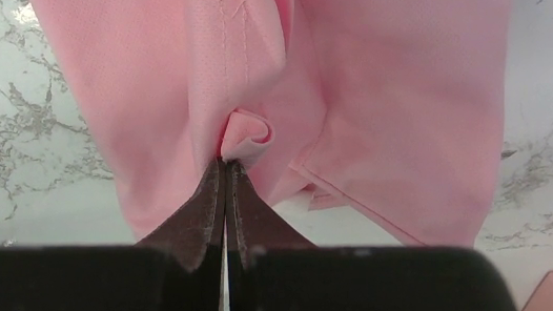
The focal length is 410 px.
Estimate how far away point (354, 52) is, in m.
0.187
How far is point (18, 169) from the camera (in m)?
0.241
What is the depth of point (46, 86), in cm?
21.1
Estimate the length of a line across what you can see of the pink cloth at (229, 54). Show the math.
Physical span ≈ 20.3 cm
Edge pixels: (56, 54), (504, 54)
Apparent span = 504 - 56 = 448 px
